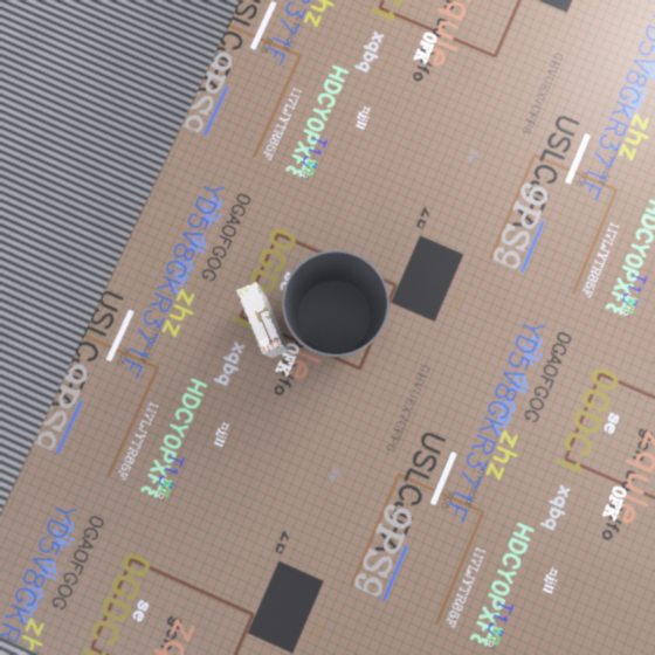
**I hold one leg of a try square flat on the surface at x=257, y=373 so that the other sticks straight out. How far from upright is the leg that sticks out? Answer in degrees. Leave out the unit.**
0

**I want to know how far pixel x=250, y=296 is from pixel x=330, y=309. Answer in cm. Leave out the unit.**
11.3

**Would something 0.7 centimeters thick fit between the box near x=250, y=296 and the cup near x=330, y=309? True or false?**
true

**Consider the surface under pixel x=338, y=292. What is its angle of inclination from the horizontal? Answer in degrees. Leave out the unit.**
0

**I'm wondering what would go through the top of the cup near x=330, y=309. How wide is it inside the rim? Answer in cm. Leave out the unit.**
7.8

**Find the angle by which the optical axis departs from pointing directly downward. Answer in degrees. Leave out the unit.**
4

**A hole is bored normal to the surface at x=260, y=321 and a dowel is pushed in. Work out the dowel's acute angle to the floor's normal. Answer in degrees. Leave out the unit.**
0

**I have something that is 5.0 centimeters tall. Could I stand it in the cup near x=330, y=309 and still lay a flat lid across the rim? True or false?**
true

